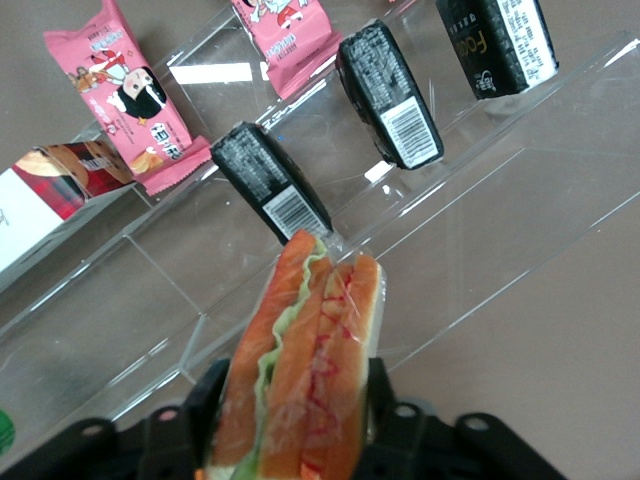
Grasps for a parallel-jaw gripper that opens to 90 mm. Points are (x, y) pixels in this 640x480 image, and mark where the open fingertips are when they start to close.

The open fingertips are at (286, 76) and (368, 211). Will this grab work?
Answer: No

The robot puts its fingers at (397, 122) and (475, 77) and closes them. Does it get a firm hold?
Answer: No

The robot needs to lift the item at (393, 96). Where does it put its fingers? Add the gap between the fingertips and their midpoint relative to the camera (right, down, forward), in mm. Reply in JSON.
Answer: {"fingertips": [[343, 130], [420, 83]], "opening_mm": 51, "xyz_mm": [33, -76, 219]}

